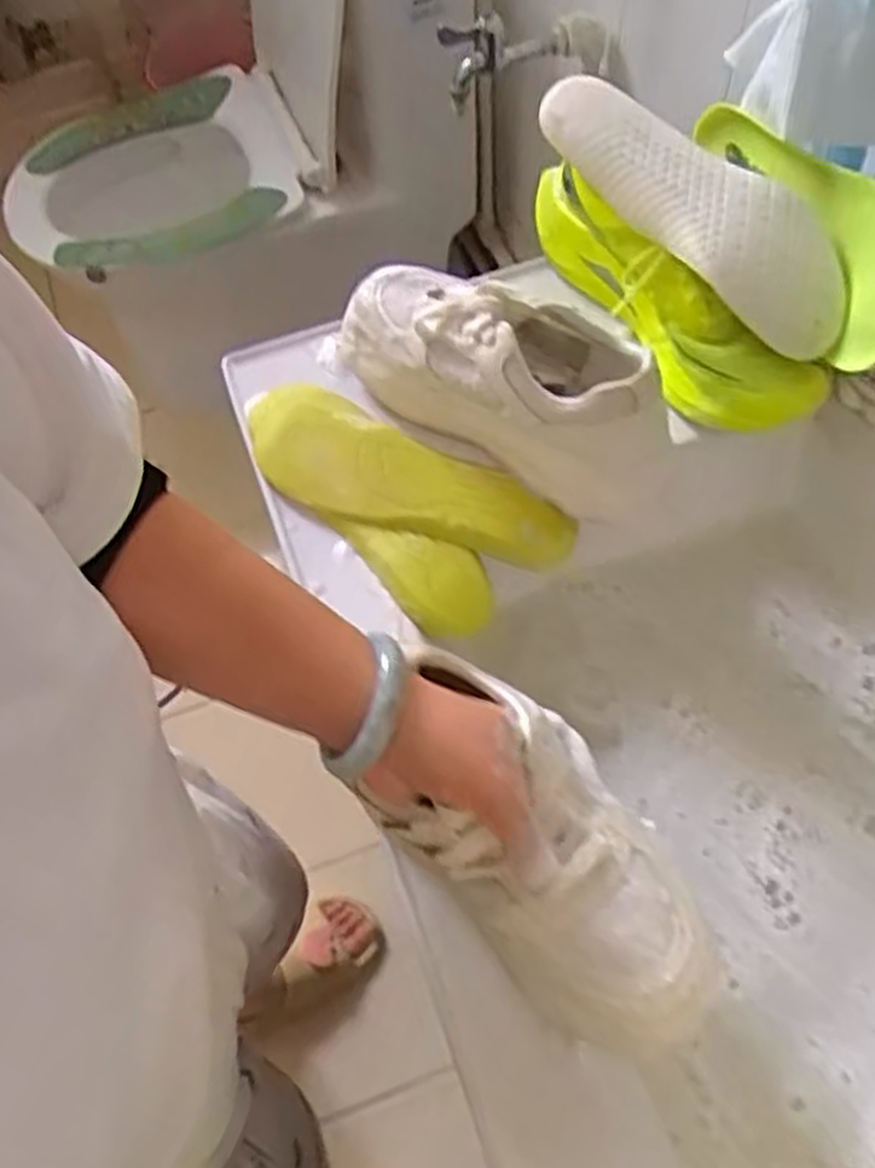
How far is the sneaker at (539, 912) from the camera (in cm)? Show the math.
Edge pixels: (407, 652), (712, 1002)
True size across the line of sight ≈ 23.5 cm
Size in the image = √((712 − 407)² + (1002 − 652)²) = 464 px
Focal length ≈ 910 px
Distance from the camera = focal length × true size ÷ size in the image = 910 × 23.5 ÷ 464 = 46.1 cm
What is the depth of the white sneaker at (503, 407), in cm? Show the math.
Edge pixels: (355, 289), (661, 464)
True size across the line of sight ≈ 23.3 cm
Size in the image = √((661 − 355)² + (464 − 289)²) = 353 px
Distance from the camera = focal length × true size ÷ size in the image = 910 × 23.3 ÷ 353 = 60.1 cm
